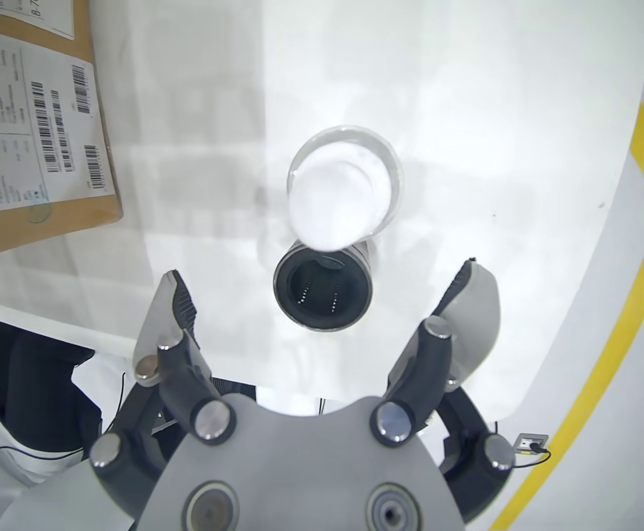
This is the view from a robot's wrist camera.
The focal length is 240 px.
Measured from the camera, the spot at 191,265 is 215 millimeters away.
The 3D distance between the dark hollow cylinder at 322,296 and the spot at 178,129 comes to 163 millimeters.
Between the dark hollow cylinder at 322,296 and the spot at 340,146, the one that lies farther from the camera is the dark hollow cylinder at 322,296.
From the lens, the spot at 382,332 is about 203 millimeters away.
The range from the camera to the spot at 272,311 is 216 millimeters.
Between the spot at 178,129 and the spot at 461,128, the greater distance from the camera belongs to the spot at 178,129.
